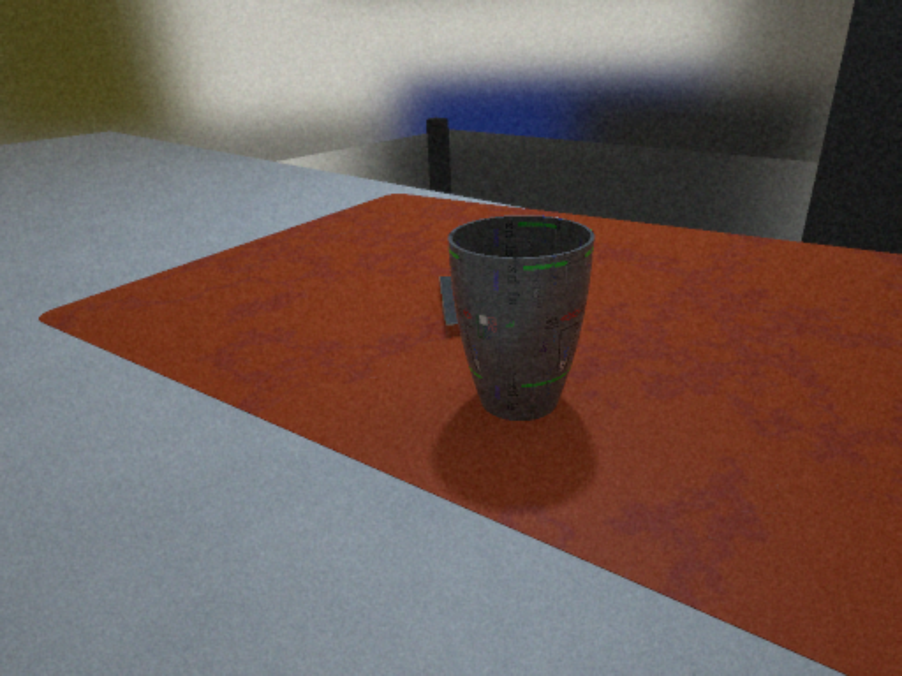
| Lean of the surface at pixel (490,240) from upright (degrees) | 2 |
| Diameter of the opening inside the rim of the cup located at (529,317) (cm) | 6.1 |
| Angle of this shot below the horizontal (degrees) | 27 |
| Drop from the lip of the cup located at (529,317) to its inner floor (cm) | 8.2 |
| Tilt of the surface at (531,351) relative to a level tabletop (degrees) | 82 |
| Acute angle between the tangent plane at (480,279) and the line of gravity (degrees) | 2 |
